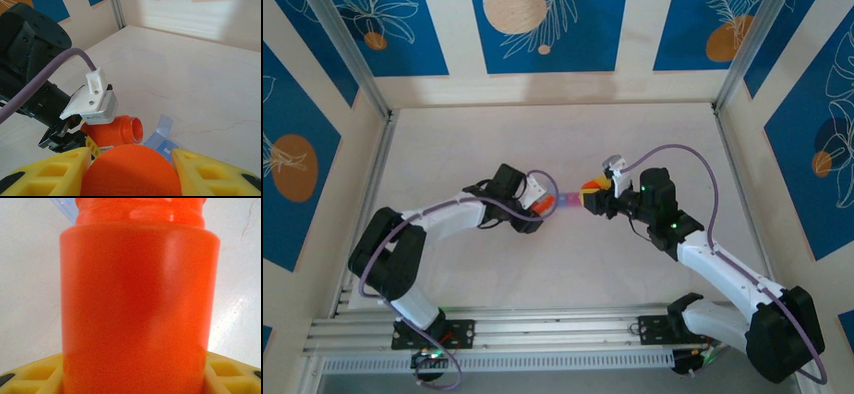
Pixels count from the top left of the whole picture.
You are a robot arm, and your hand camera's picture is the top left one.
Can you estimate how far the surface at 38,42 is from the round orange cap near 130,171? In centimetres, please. Approximately 16.3 cm.
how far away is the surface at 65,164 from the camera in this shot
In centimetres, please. Close to 7.1 cm.
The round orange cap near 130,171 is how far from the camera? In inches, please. Maybe 3.1 in.
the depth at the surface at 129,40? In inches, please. It's about 26.6 in away.
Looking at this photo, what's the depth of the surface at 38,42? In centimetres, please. Its depth is about 16.8 cm.
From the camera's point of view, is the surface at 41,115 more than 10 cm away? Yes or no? Yes.
